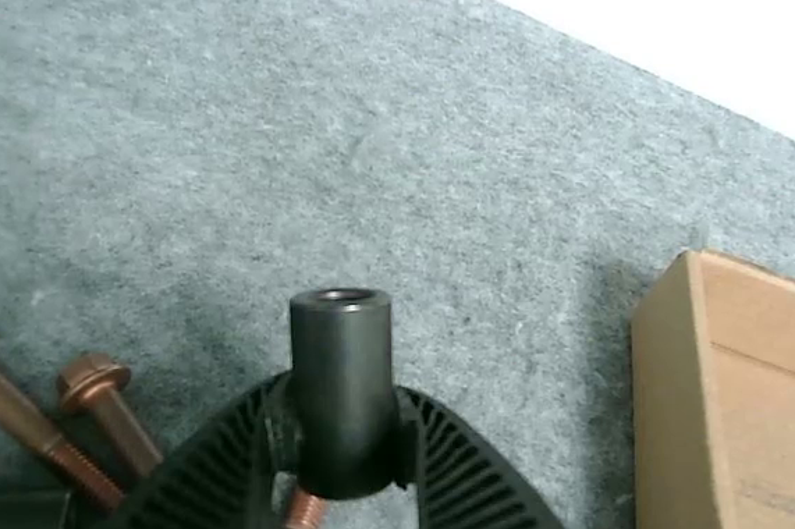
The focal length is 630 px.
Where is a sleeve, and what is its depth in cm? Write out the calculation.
Location: (340, 348)
Endpoints: (335, 288), (350, 499)
Size in the image = √((350 − 335)² + (499 − 288)²) = 212 px
True size ≈ 3.9 cm
Distance from the camera = focal length × true size ÷ size in the image = 630 × 3.9 ÷ 212 = 11.6 cm
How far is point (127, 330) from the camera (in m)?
0.19
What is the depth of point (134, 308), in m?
0.20
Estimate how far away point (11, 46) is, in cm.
25.5
